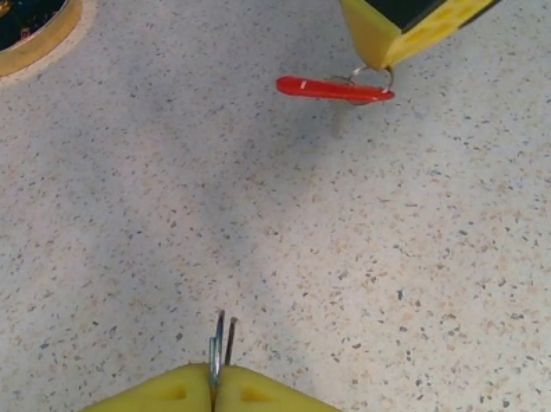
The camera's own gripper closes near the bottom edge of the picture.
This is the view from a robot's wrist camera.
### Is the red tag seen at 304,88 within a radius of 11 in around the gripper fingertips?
yes

